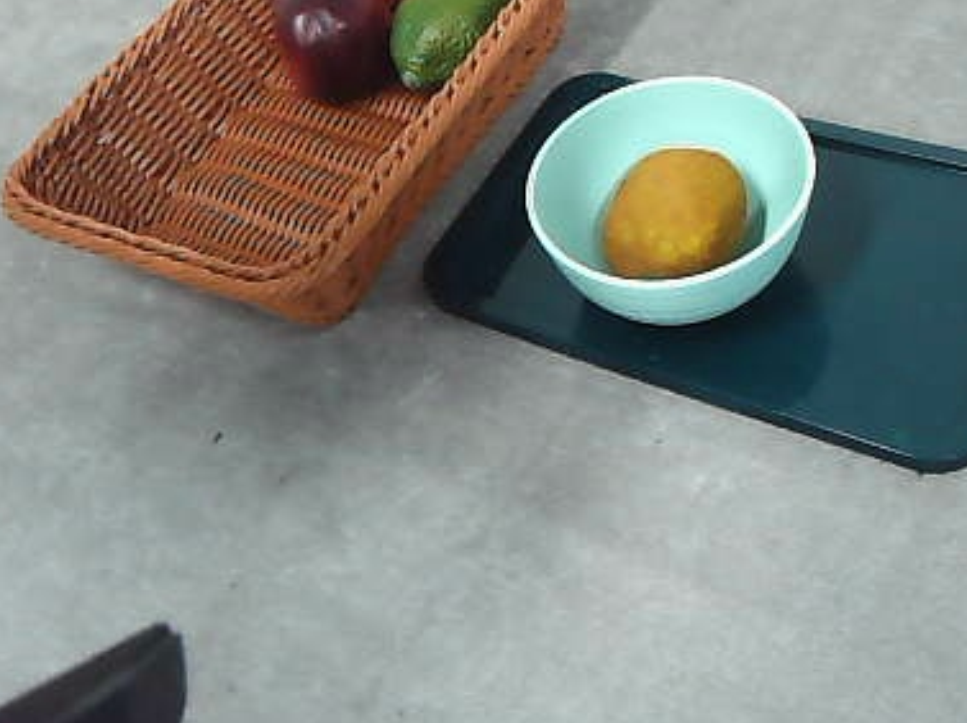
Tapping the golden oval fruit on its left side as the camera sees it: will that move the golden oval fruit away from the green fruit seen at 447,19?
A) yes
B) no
A) yes
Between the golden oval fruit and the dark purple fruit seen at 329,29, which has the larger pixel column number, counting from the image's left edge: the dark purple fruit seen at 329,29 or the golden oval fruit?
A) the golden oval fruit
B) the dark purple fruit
A) the golden oval fruit
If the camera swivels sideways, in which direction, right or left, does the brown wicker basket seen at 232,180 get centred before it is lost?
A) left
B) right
A) left
